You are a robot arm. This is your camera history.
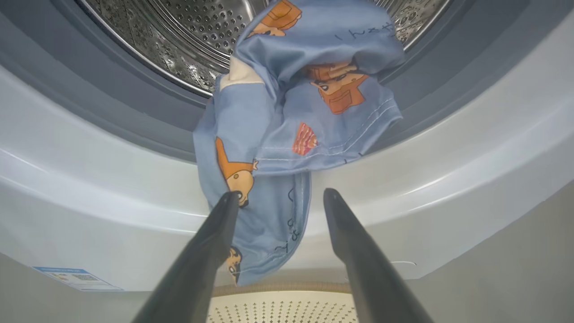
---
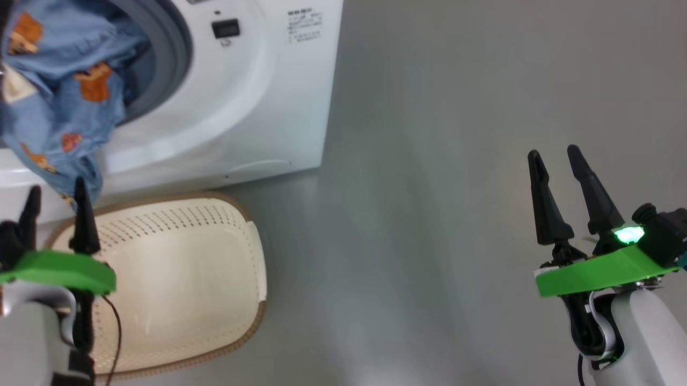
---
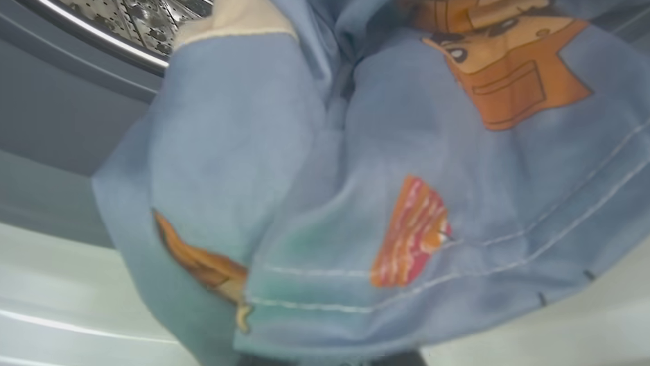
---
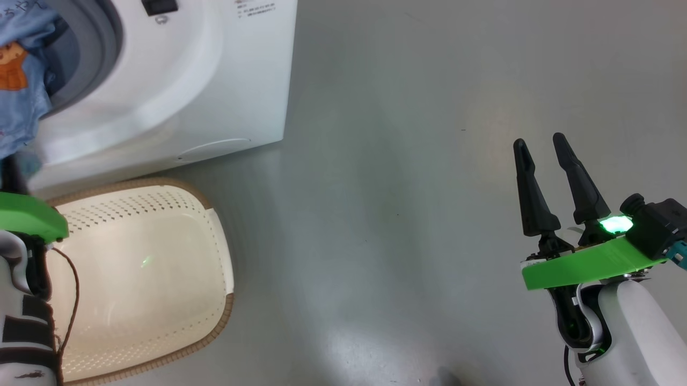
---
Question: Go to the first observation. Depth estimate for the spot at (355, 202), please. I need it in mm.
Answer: 229 mm

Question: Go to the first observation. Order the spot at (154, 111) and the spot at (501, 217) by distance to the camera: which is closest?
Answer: the spot at (154, 111)

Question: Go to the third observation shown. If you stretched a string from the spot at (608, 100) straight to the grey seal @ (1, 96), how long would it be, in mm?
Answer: 161 mm

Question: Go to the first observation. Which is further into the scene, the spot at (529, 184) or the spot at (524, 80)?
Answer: the spot at (529, 184)

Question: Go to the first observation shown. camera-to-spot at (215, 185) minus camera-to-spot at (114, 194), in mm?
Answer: -34 mm

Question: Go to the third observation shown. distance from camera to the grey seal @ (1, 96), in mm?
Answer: 103 mm

